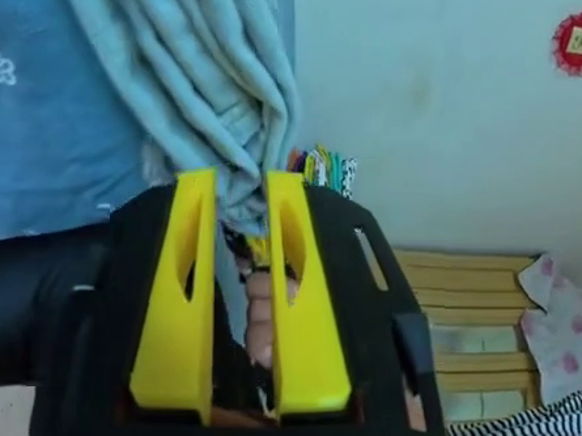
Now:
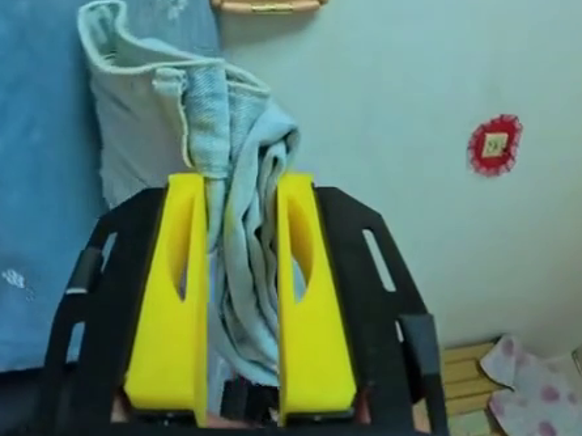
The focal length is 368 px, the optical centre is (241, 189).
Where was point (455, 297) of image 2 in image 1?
[510, 201]
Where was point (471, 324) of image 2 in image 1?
[517, 234]
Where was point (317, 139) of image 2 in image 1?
[388, 3]
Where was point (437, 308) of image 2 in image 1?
[489, 207]
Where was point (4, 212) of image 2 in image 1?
out of view
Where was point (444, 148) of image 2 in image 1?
[527, 33]
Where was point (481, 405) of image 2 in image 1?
[513, 320]
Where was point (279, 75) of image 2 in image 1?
out of view
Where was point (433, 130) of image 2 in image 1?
[520, 8]
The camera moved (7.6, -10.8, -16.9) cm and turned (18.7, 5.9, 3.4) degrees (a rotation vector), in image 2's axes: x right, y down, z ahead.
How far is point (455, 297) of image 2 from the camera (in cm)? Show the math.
Same point in image 1: (510, 201)
Lens distortion: too large to triangulate
Depth ≈ 246.2 cm
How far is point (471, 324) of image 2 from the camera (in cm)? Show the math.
Same point in image 1: (517, 234)
Lens distortion: too large to triangulate
Depth ≈ 264.9 cm
